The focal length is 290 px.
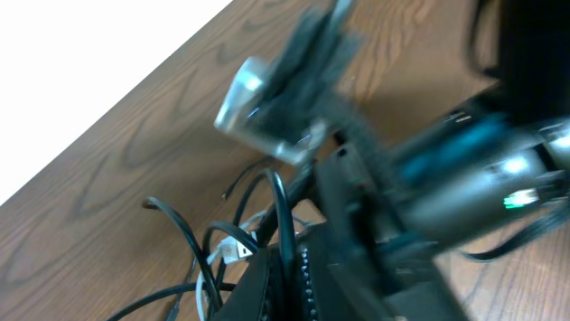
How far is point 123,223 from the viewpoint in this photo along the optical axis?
40.0 cm

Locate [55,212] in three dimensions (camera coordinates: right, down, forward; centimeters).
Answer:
(-32.2, 7.4, 41.1)

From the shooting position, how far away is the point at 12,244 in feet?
1.291

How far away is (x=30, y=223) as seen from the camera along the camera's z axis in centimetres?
40.5

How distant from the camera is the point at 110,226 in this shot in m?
0.400

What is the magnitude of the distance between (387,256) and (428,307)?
2.5 cm

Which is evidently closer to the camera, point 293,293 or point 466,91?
point 293,293

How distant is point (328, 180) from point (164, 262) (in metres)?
0.316

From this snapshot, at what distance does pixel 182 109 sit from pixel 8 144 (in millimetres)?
228

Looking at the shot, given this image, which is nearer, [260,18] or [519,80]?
[519,80]

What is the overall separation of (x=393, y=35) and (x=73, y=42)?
51.3cm

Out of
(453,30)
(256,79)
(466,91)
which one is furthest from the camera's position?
(453,30)

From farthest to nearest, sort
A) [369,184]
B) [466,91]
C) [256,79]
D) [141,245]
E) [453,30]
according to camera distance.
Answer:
[453,30] → [466,91] → [141,245] → [369,184] → [256,79]

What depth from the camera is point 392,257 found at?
10.3cm

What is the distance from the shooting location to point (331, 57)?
9.4 centimetres

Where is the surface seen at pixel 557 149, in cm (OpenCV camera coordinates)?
(10.2, -0.4, 10.8)

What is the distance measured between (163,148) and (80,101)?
0.462ft

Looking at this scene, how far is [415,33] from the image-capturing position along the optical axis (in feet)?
1.778

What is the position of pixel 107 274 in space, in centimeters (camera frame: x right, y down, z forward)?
(-22.6, 14.4, 37.1)

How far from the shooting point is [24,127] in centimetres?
39.6

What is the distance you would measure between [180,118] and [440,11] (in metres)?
0.532

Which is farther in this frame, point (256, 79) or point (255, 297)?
point (256, 79)

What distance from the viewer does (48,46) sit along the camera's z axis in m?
0.373
